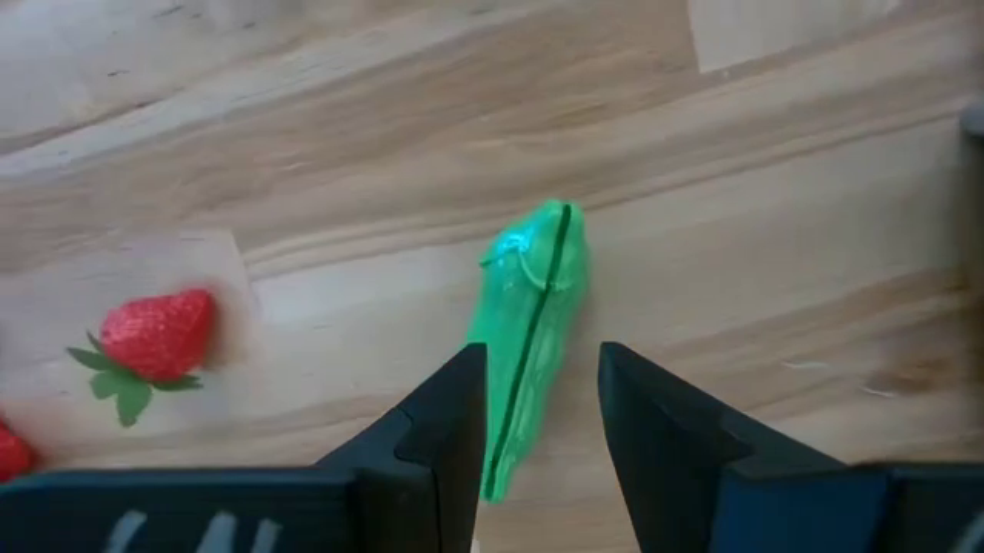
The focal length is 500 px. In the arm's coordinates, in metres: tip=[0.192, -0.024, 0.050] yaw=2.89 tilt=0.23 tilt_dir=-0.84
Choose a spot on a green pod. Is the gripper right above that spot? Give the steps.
Green pod: pixel (531, 338)
Spot straight below the gripper: (564, 308)
Offset right in the picture ≈ -0.010 m
Offset up in the picture ≈ -0.009 m
Picture right, in the arm's axes = (cos(yaw), sin(yaw)) = (cos(2.89), sin(2.89)) = (-0.969, 0.249)
Picture up, in the arm's axes = (-sin(yaw), cos(yaw)) = (-0.249, -0.969)
Move = offset right × picture right + offset up × picture up = -0.010 × (-0.969, 0.249) + (-0.009) × (-0.249, -0.969) = (0.012, 0.006) m
Goal = tip + move = (0.192, -0.024) + (0.012, 0.006) = (0.204, -0.018) m
Length of the move = √(0.012² + 0.006²) = 0.013 m
Lined up (within 0.02 m)? 0.013 < 0.02, so yes
